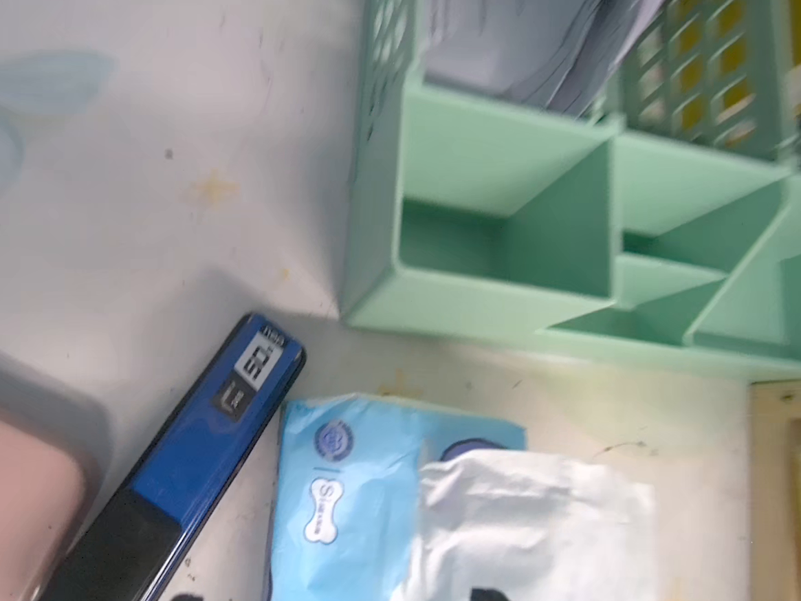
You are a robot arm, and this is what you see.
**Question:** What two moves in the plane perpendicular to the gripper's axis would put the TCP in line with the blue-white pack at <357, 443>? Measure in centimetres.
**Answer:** Shift 0.8 cm right and 2.9 cm down.

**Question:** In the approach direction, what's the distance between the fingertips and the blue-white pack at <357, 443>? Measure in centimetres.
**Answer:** Estimated 8.2 cm.

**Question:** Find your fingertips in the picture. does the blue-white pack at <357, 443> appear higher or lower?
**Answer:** The blue-white pack at <357, 443> is higher in the picture.

